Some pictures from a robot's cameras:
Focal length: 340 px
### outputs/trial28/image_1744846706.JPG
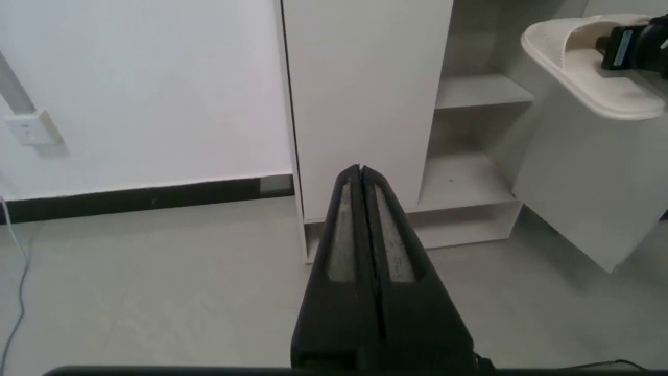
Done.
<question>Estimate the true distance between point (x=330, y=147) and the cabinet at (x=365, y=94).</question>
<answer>I get 3.5 in.</answer>
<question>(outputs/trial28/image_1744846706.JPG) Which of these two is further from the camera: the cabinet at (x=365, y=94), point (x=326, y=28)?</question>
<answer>I think the cabinet at (x=365, y=94).</answer>
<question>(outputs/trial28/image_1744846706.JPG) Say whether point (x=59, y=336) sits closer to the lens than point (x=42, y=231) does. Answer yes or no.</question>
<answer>yes</answer>
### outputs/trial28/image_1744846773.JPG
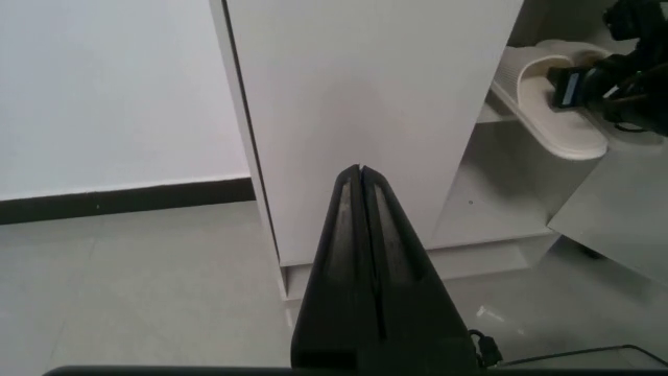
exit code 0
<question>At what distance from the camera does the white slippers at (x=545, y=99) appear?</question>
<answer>The depth is 12.5 in.</answer>
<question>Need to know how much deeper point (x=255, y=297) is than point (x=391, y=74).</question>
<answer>Around 10.5 in deeper.</answer>
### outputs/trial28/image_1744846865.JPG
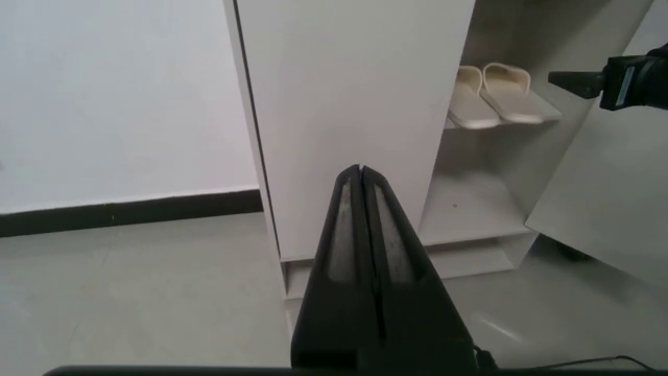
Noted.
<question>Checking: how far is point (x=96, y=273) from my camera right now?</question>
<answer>It's roughly 22.6 in from the lens.</answer>
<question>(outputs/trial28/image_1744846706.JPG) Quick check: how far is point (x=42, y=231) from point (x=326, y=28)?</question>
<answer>Estimated: 28.7 in.</answer>
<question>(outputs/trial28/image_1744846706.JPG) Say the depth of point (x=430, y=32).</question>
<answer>I'd estimate 16.0 in.</answer>
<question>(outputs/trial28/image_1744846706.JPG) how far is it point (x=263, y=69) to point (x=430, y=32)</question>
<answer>I'd say 12.5 in.</answer>
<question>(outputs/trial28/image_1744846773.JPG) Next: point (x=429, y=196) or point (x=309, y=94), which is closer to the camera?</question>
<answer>Point (x=309, y=94), I think.</answer>
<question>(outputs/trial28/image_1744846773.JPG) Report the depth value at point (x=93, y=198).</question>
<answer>Its depth is about 22.0 in.</answer>
